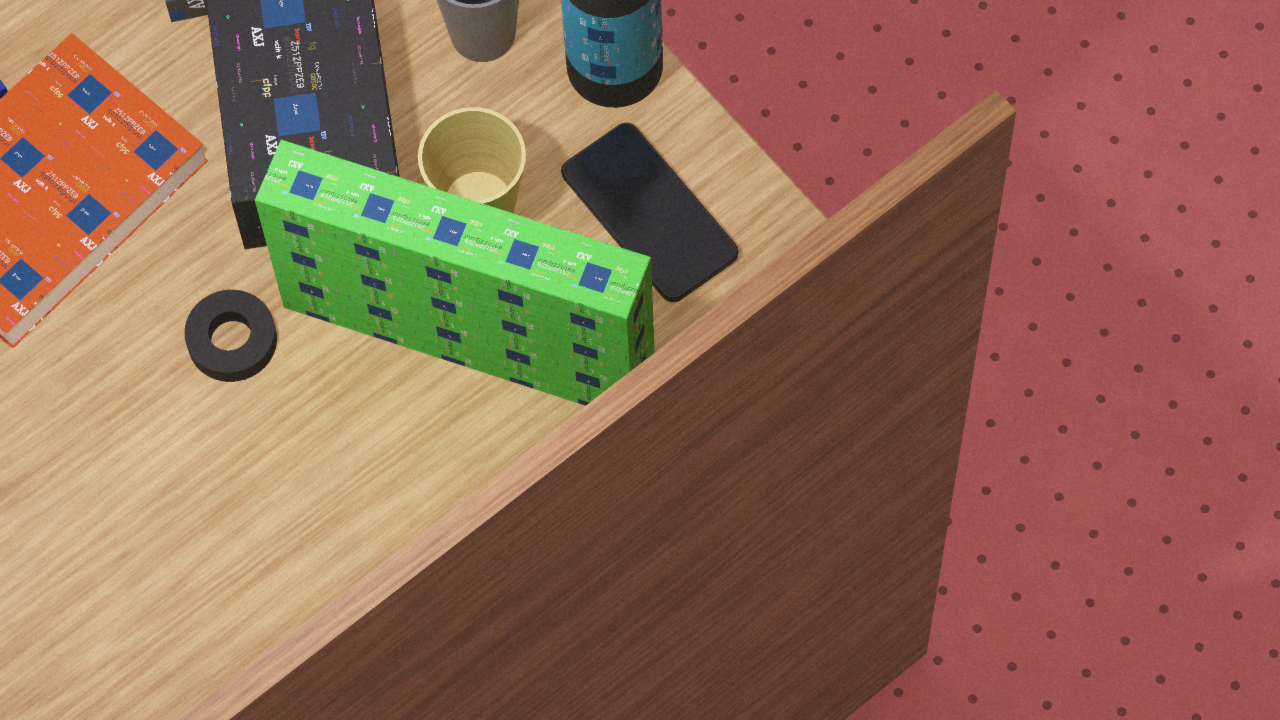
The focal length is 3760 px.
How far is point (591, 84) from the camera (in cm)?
290.5
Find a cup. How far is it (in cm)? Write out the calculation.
Pixel: (474, 157)
Edges: (423, 136), (523, 168)
Apparent span = sqrt((523 - 423)^2 + (168 - 136)^2) = 105 px
Physical span ≈ 8.1 cm
Distance from the camera = focal length * physical span / apparent span = 3760 * 8.1 / 105 = 290.1 cm
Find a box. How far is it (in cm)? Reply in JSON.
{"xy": [454, 276], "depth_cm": 269.2}
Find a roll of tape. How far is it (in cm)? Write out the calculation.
Pixel: (237, 358)
Edges: (219, 291), (241, 380)
Apparent span = sqrt((241 - 219)^2 + (380 - 291)^2) = 92 px
Physical span ≈ 7.3 cm
Distance from the camera = focal length * physical span / apparent span = 3760 * 7.3 / 92 = 298.3 cm
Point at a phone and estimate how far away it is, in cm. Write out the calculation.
Pixel: (650, 211)
Edges: (592, 143), (707, 280)
Apparent span = sqrt((707 - 592)^2 + (280 - 143)^2) = 179 px
Physical span ≈ 14.5 cm
Distance from the camera = focal length * physical span / apparent span = 3760 * 14.5 / 179 = 304.6 cm
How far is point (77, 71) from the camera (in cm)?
292.1
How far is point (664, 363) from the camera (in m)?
2.396
